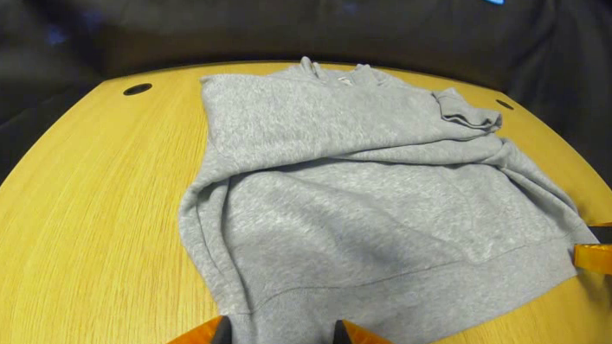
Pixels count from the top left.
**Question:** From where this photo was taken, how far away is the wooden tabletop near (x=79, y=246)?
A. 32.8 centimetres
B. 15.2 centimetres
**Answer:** B

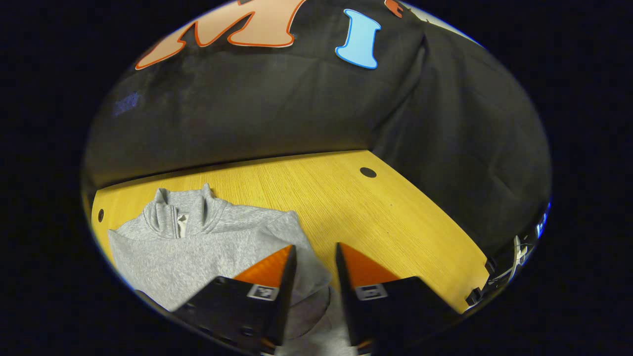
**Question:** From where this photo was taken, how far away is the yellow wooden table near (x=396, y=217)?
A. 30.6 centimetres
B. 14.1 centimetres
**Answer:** A

